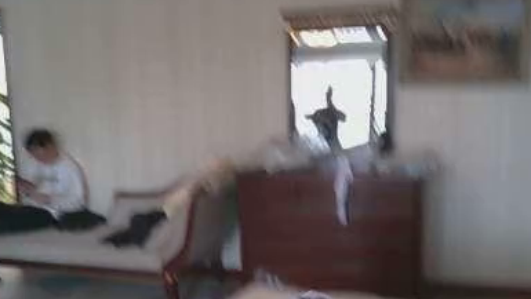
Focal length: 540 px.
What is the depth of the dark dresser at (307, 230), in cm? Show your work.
True size ~ 115.0 cm
Edge pixels: (240, 226), (422, 237)
Size in the image = sqrt((422 - 240)**2 + (237 - 226)**2) = 182 px
Distance from the camera = focal length * true size / size in the image = 540 * 115.0 / 182 = 341.2 cm
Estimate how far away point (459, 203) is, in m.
3.601
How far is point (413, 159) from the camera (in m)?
3.214
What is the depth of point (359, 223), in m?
3.294
